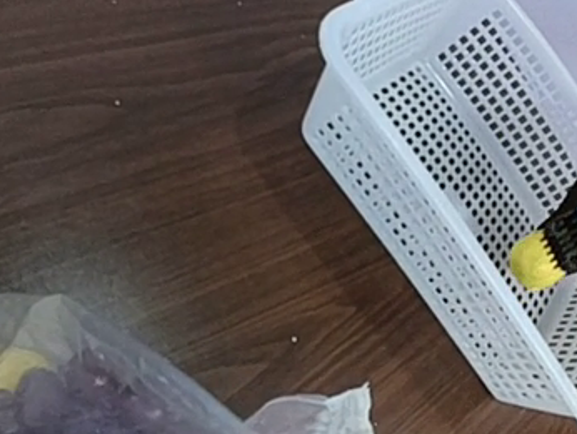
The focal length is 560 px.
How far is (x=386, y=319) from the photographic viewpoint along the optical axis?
15.55 inches

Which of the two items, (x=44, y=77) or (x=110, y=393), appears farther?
(x=44, y=77)

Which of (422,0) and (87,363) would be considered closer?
(87,363)

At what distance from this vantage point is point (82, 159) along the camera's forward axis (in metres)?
0.326

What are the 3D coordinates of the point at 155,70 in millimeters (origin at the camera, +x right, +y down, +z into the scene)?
(-92, -101, 375)

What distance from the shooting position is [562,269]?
0.337m

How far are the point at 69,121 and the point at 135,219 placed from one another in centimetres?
7.6

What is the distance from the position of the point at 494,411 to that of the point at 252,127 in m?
0.295

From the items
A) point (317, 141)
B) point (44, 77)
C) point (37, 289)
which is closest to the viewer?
point (37, 289)

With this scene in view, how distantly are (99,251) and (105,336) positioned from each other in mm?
52

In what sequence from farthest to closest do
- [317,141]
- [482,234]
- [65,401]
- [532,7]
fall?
[532,7] → [482,234] → [317,141] → [65,401]

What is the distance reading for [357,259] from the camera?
402 mm

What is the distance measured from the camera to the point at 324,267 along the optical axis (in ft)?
1.261

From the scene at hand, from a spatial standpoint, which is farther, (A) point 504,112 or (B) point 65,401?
(A) point 504,112

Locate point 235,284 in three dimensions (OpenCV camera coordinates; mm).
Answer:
(-33, 42, 347)

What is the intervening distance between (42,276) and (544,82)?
1.473ft

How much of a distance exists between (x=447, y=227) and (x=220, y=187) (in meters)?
0.147

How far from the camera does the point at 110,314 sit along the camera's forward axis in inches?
11.84

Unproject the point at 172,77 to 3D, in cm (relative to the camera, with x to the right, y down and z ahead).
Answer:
(-8.1, -9.7, 37.8)

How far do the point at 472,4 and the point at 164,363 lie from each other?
0.411 meters

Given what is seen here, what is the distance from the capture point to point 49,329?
26.9 centimetres

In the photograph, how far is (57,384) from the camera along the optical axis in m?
0.251

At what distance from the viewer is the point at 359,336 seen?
0.379 m
